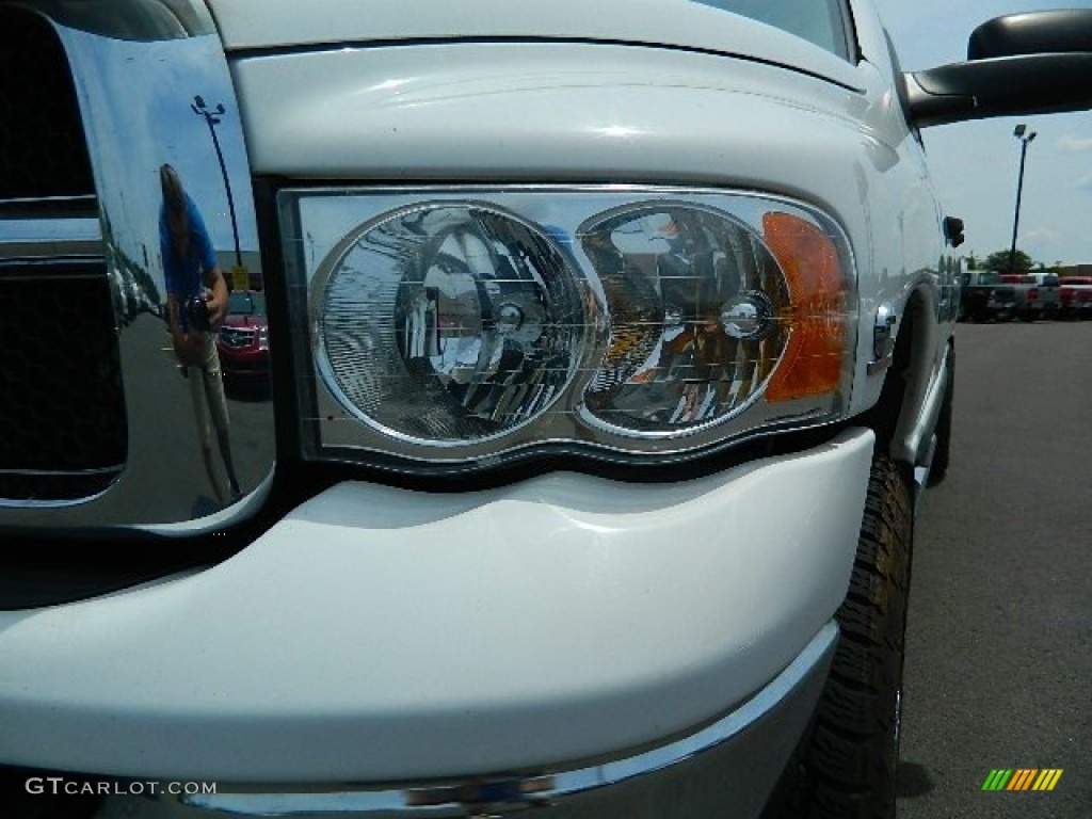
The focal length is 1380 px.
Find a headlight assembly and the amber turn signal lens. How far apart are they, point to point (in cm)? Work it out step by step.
Headlight assembly: pixel (559, 323), depth: about 117.3 cm
Amber turn signal lens: pixel (808, 309), depth: about 124.3 cm
Offset across the image: about 22.6 cm
Depth offset = 124.3 - 117.3 = 7.0 cm
Distance = sqrt(offset across the image^2 + depth offset^2) = sqrt(22.6^2 + 7.0^2) = 23.7 cm
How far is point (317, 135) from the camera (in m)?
1.14
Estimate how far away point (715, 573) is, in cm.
109.2
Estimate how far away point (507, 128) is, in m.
1.14
